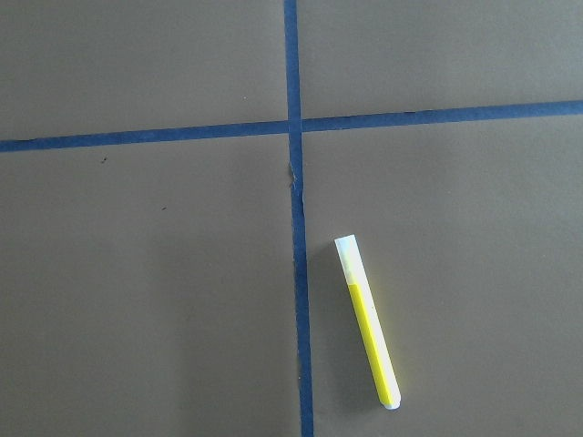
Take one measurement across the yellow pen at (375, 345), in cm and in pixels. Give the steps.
Physical span ≈ 13.4 cm
Edges: (344, 236), (393, 409)
Span in the image = √((393 - 344)² + (409 - 236)²) = 180 px
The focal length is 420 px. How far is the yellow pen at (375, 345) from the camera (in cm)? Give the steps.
Distance from the camera = focal length · physical span / span in the image = 420 · 13.4 / 180 = 31.3 cm
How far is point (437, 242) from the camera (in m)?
0.322
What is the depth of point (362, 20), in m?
0.329
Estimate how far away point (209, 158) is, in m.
0.340
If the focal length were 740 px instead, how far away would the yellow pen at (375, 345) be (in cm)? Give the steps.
Distance from the camera = focal length · physical span / span in the image = 740 · 13.4 / 180 = 55.1 cm
